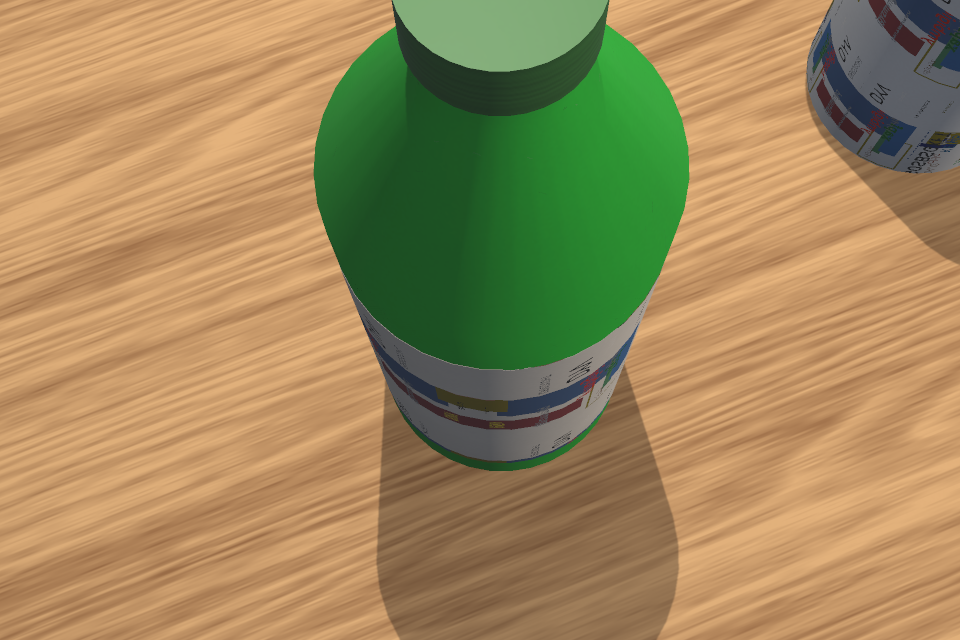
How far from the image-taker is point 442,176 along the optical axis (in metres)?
0.184

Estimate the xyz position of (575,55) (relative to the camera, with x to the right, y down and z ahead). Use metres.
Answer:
(0.013, -0.035, 0.158)

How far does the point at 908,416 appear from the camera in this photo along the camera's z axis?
0.347m

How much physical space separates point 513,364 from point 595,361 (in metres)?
0.027

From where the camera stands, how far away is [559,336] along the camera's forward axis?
0.210 m

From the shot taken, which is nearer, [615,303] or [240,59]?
[615,303]

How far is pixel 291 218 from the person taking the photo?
36.8cm

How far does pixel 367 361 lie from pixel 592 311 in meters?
0.157

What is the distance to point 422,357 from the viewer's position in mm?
233

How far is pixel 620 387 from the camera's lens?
1.151ft

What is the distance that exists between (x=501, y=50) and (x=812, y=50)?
0.239 metres

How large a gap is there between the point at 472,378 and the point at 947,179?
204mm

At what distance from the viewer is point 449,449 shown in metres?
0.328

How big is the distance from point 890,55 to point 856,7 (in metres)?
0.017

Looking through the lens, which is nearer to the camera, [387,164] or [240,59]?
[387,164]

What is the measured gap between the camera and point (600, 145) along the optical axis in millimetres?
186

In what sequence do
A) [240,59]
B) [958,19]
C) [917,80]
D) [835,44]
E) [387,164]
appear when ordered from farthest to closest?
1. [240,59]
2. [835,44]
3. [917,80]
4. [958,19]
5. [387,164]

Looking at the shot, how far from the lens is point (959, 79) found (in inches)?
12.09

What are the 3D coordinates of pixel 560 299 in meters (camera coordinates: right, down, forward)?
(0.014, -0.004, 0.202)

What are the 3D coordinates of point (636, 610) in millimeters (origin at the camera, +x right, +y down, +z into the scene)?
(44, 81, 333)

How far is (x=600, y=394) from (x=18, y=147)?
0.208 meters

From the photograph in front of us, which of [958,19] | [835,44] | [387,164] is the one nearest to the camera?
[387,164]

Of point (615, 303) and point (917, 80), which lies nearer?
point (615, 303)
